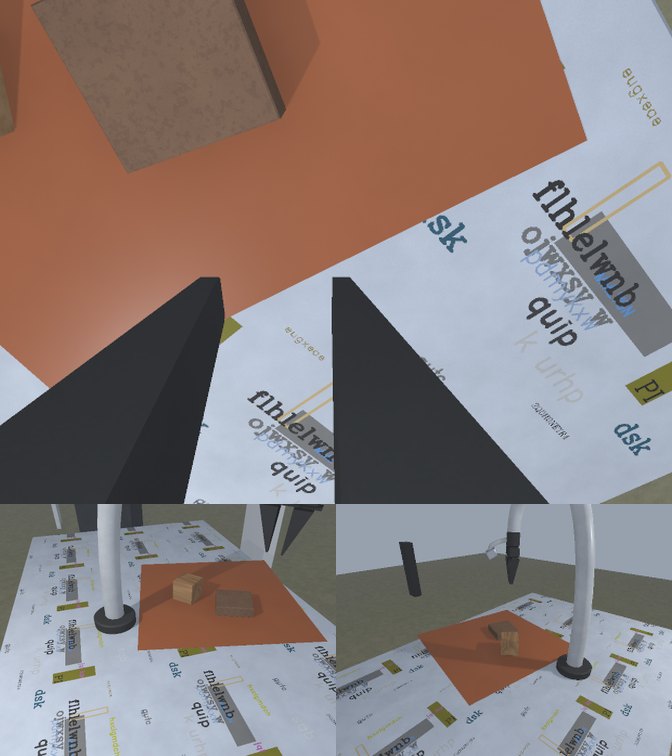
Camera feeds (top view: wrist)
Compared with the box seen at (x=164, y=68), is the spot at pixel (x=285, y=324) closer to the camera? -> no
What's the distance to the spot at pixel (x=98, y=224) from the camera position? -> 26.9cm
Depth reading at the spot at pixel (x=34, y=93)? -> 23.5cm
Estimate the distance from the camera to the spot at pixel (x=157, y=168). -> 25.2cm
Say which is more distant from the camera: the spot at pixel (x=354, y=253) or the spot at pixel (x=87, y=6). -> the spot at pixel (x=354, y=253)
